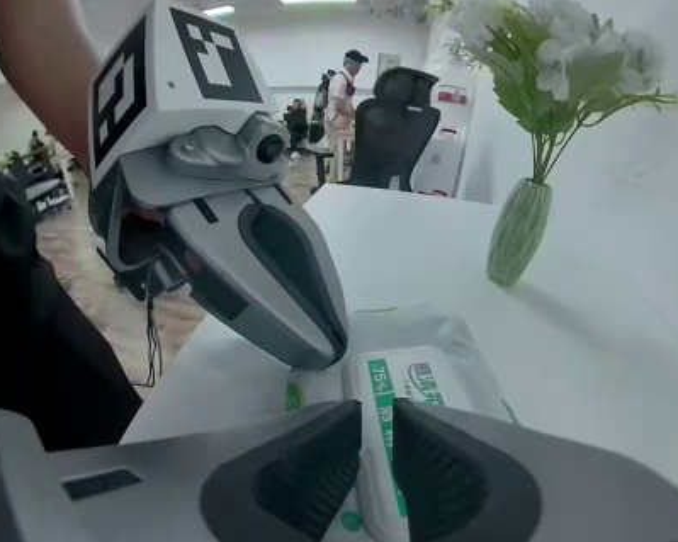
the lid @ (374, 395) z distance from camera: 5.0 in
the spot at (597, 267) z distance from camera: 12.9 in
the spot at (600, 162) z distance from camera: 14.8 in
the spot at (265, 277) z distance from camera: 4.8 in
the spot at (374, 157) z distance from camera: 50.5 in
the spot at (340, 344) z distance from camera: 5.3 in
